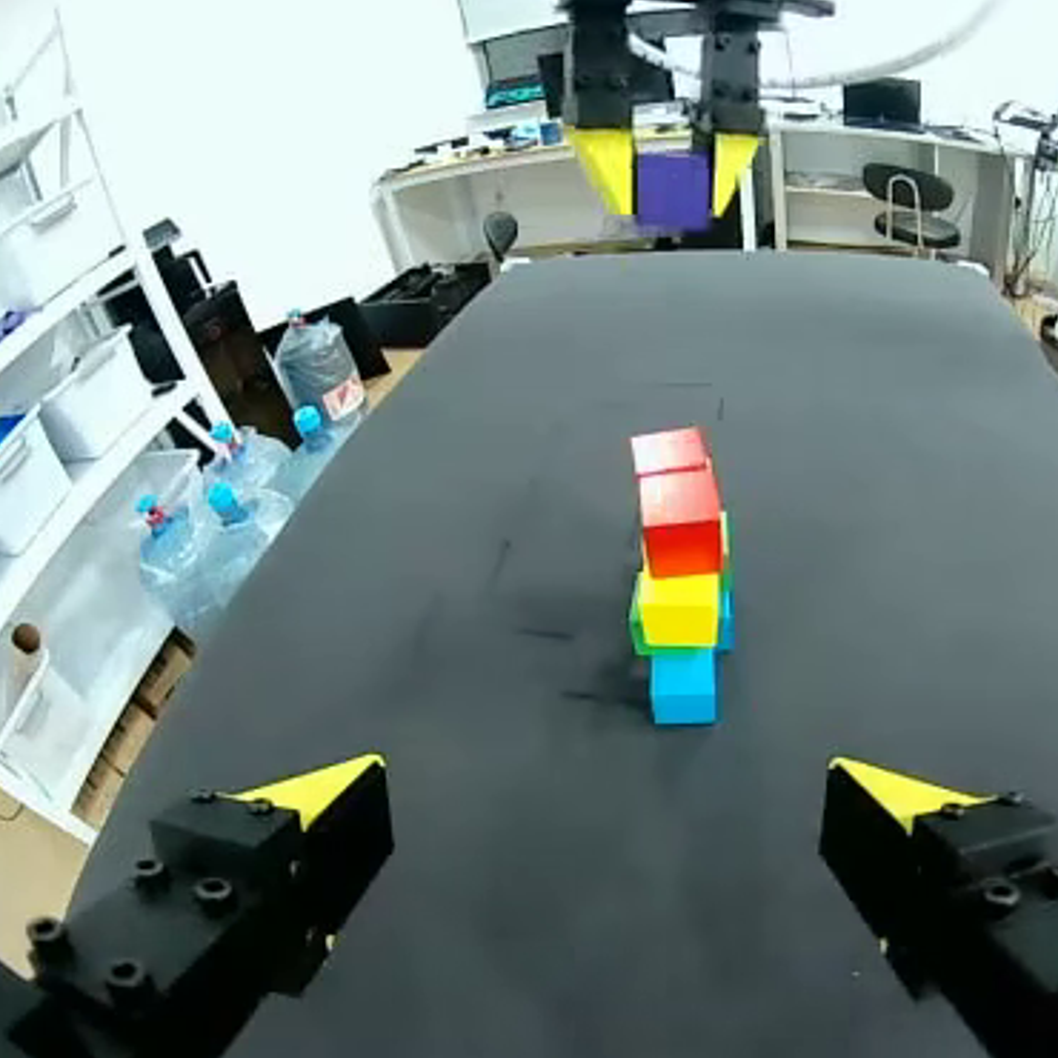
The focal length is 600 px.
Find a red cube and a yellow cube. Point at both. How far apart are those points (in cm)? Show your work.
Red cube: at (679, 504), depth ≈ 23.2 cm
Yellow cube: at (679, 607), depth ≈ 24.1 cm
Gap across the image ≈ 4.1 cm
Depth gap = 24.1 - 23.2 = 0.9 cm
Straight-line distance = √(gap across the image² + depth gap²) = √(4.1² + 0.9²) = 4.2 cm
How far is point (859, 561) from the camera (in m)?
0.347
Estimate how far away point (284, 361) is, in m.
1.842
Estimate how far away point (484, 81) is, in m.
2.809
